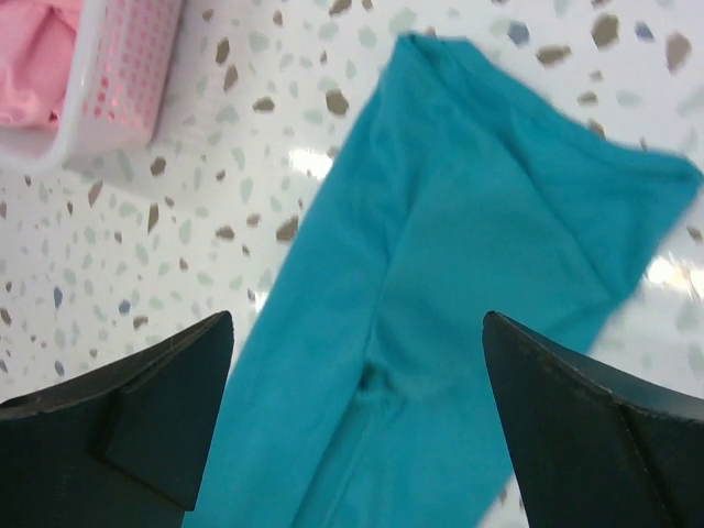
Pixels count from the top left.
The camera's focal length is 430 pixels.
**Find the real distance, not the image one, between pixel x=162, y=33 and pixel x=213, y=262. A rough figure will do. Say it as you would aloud.**
eighteen centimetres

**Estimate how far pixel x=406, y=188 lies from pixel x=31, y=389 in the physical scene. A rough figure will do. Say it as you would aloud.**
forty-four centimetres

**Which sits further from the lens, pixel x=162, y=33 or pixel x=491, y=42?**
pixel x=162, y=33

**farther from camera: pixel x=213, y=262 than pixel x=31, y=389?**
no

**please estimate depth for pixel x=406, y=188
A rough figure will do. Say it as you would aloud.**
twenty-nine centimetres

**Order pixel x=272, y=183 and pixel x=42, y=485 by distance to the camera: which is closest?**
pixel x=42, y=485

